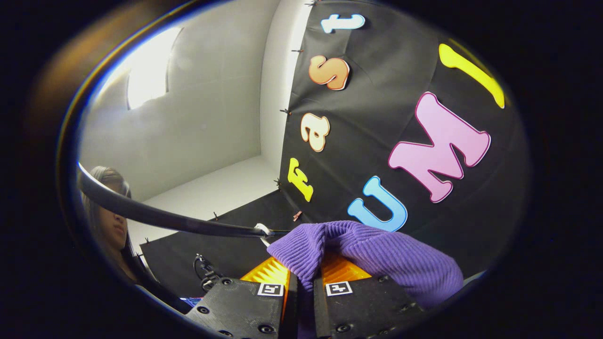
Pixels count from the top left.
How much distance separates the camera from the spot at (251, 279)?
I'd estimate 2.7 in.
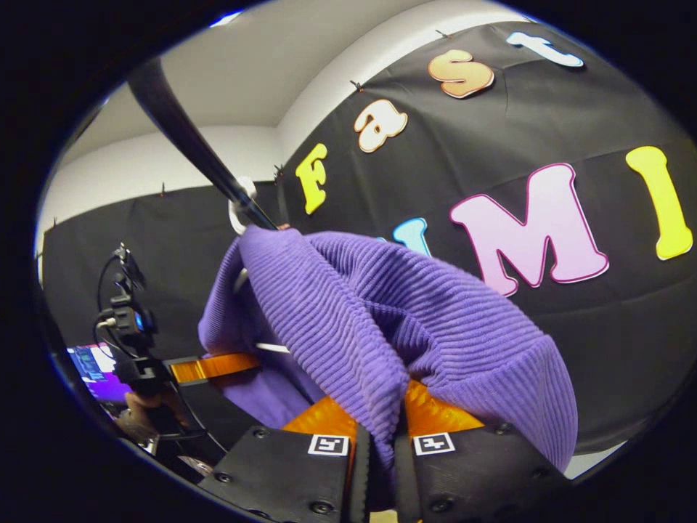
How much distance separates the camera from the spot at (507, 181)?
I'd estimate 16.1 in.
